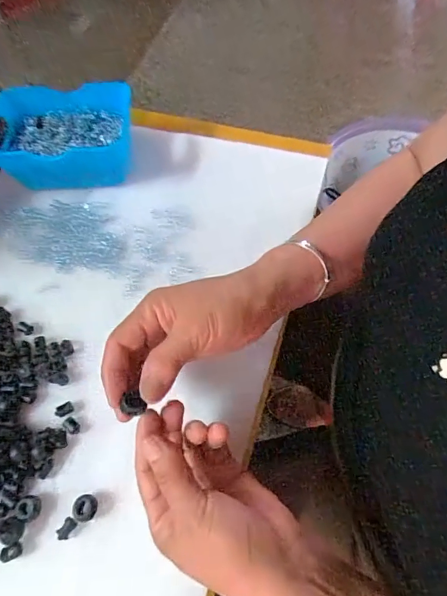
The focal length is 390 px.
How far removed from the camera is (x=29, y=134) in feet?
1.39

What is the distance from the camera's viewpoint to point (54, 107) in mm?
430

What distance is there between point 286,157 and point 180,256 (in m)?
0.17

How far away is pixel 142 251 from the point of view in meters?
0.40

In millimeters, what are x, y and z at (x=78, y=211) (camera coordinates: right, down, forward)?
(-159, -96, 424)

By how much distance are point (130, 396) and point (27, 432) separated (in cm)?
12.5

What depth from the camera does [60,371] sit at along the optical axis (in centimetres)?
34.7

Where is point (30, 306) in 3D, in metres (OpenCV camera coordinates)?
(-0.189, 0.009, 0.380)

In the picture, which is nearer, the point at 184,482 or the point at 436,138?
the point at 184,482

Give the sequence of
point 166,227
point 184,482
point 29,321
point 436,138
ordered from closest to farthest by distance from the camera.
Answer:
point 184,482
point 436,138
point 29,321
point 166,227

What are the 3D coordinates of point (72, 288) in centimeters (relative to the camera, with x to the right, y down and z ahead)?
(-15.0, -1.0, 38.7)

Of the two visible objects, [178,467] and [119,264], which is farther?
[119,264]

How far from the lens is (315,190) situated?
43.1cm

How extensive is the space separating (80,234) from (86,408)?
0.600 feet

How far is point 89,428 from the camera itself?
329mm

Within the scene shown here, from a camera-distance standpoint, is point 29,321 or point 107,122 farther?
point 107,122

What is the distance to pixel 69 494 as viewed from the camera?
30.7 cm

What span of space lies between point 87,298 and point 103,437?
13.1 cm

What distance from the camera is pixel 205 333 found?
262mm

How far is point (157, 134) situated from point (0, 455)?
0.37 m

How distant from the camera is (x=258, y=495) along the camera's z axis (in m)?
0.26

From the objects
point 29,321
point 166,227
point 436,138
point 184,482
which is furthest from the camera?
point 166,227

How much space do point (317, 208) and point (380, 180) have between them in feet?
0.33
